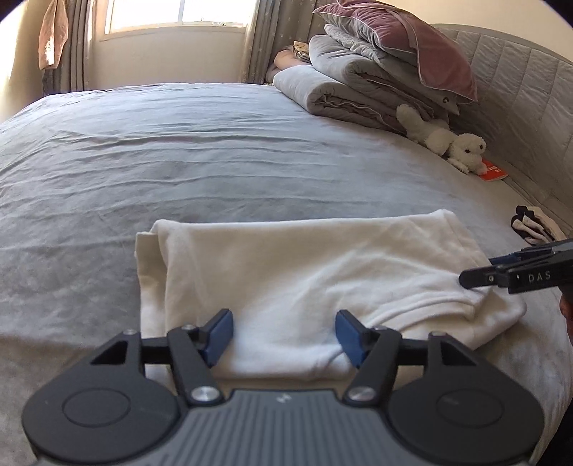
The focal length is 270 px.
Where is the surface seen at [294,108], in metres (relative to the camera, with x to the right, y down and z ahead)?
(0.042, -0.501, 0.835)

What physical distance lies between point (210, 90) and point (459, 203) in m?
1.042

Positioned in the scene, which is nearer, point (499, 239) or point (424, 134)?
point (499, 239)

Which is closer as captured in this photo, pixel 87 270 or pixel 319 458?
pixel 319 458

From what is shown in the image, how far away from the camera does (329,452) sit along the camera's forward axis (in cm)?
4.2

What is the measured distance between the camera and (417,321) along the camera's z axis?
0.533 ft

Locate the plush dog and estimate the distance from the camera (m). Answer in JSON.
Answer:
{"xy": [462, 147], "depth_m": 0.629}

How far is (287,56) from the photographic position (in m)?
1.743

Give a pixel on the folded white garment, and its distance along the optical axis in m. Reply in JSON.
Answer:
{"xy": [304, 272], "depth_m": 0.196}

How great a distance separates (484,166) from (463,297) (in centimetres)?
74.0

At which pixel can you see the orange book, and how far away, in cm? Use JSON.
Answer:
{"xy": [494, 171], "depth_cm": 65.8}

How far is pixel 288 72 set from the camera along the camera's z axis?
1004mm

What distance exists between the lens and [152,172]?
0.323 m

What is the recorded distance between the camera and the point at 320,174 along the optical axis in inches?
15.69

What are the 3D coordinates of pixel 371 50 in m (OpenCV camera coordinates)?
(0.287, -0.657, 0.653)

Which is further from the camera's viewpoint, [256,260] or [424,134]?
[424,134]

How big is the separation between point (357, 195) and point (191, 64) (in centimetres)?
241.4

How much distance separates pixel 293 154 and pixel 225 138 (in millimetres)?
134

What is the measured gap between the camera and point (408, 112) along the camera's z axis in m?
0.692

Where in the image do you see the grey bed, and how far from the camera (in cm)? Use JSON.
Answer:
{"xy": [179, 151], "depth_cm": 39.0}

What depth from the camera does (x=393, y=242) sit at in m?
0.240
